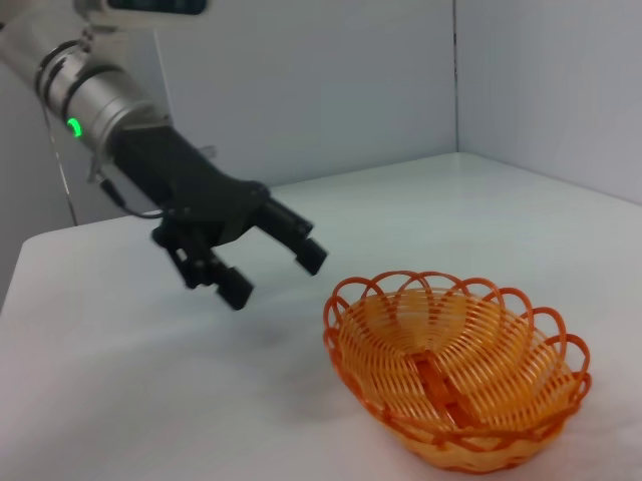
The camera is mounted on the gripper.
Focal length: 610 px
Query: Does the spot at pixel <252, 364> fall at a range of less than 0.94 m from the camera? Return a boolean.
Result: true
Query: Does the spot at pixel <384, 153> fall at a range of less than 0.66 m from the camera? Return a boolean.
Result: false
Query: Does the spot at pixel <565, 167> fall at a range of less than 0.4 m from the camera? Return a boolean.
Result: false
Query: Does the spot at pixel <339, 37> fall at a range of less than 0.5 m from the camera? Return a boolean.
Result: false
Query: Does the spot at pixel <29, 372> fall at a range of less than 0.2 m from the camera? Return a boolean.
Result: false
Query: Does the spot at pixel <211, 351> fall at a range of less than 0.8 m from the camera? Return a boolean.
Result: true
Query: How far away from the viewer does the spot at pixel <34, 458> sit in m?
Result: 0.339 m
